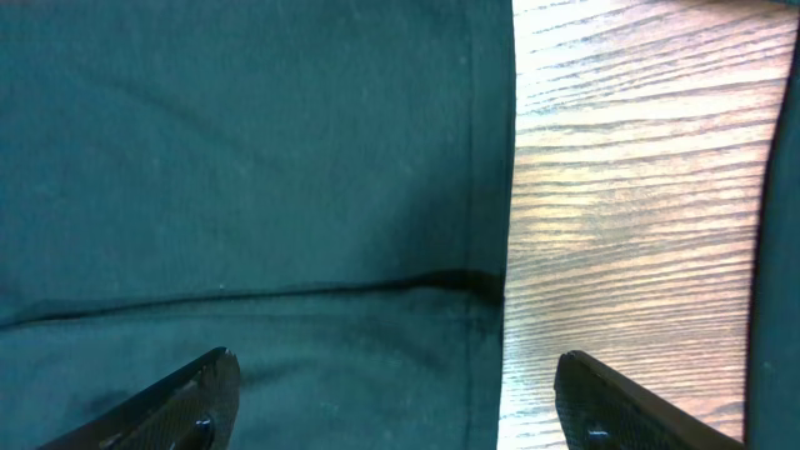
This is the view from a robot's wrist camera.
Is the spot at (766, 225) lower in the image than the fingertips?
no
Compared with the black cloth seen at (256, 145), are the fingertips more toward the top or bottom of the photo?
bottom
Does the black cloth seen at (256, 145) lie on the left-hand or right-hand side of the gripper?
left
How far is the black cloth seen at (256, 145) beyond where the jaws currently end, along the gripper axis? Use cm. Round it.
15
